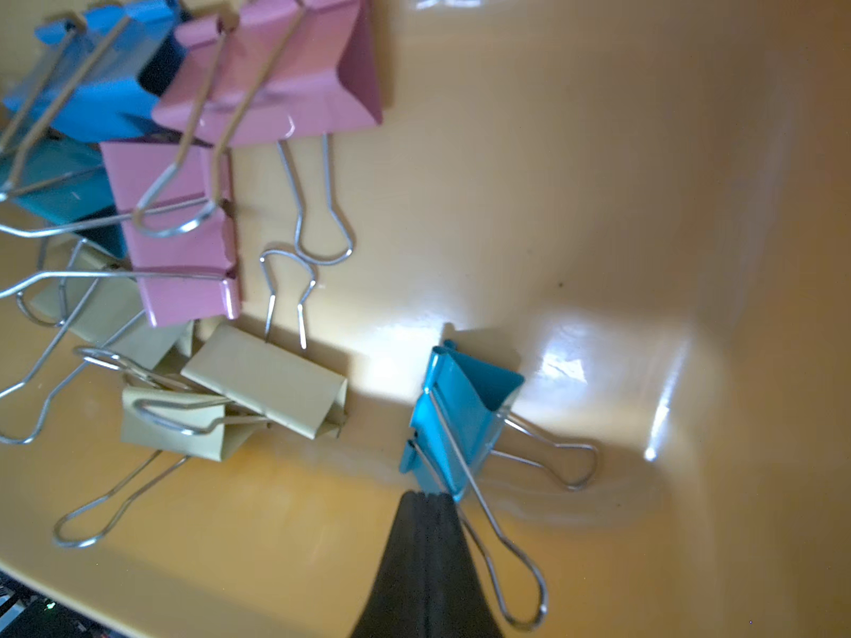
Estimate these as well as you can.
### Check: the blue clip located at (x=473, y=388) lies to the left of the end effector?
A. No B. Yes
A.

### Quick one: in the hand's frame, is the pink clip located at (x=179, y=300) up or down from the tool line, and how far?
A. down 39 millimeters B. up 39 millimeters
B.

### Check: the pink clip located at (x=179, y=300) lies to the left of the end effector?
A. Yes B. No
A.

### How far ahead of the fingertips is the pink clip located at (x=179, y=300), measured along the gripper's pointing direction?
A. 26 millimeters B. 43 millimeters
B.

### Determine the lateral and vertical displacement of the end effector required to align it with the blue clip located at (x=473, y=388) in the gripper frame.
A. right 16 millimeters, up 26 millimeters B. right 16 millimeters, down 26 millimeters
A.

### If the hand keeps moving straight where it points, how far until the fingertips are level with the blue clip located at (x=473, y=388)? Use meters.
0.017 meters.

